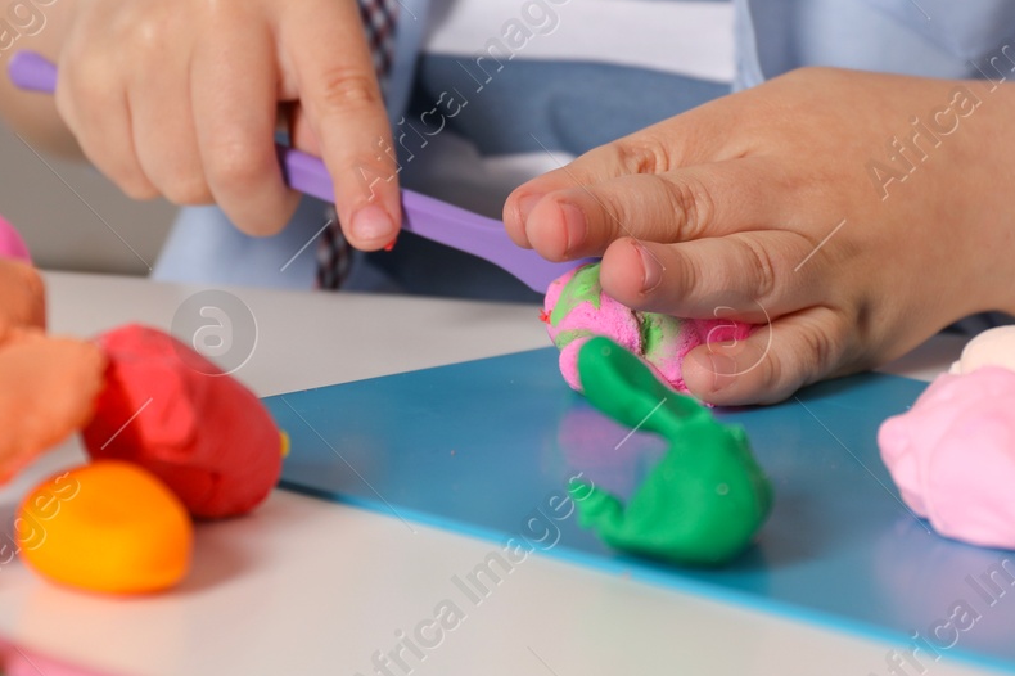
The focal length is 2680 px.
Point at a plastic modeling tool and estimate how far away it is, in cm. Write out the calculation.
Position in the image: (410, 202)
Edge pixels: (12, 62), (567, 271)
Size in the image = √((567 − 12)² + (271 − 62)²) = 593 px
Physical size ≈ 14.7 cm
Distance from the camera = focal length × physical size / size in the image = 2680 × 14.7 / 593 = 66.4 cm
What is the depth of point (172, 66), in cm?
71.4
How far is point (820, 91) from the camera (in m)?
0.681
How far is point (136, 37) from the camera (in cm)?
71.9
